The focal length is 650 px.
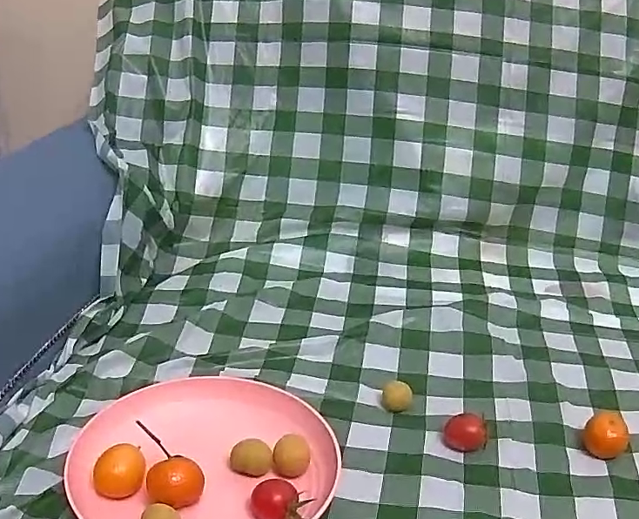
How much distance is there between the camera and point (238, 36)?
81.7 centimetres

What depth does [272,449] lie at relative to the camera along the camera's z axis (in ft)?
1.535

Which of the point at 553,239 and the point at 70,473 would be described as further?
the point at 553,239

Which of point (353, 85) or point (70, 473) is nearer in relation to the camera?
point (70, 473)

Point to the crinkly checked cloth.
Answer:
(532, 291)

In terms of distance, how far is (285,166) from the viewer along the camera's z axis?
0.821m

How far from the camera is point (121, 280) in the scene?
2.164 feet

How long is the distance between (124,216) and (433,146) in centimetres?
37.5

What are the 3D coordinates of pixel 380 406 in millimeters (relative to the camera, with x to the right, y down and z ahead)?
(54, 126, 558)

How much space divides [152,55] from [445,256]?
44.6 cm

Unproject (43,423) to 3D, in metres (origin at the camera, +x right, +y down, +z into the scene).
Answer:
(-0.230, 0.131, 0.497)

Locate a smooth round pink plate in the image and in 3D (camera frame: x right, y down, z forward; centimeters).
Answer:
[184, 413], at (-11.2, 12.5, 51.9)

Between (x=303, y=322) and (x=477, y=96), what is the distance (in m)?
0.361

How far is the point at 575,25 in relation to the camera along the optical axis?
2.434 ft

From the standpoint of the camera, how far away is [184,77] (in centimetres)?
80.2

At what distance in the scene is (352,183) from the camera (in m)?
0.810

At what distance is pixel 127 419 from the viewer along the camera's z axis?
499 millimetres

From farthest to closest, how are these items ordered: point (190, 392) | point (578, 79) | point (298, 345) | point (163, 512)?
point (578, 79) > point (298, 345) > point (190, 392) > point (163, 512)

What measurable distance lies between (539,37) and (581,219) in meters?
0.237
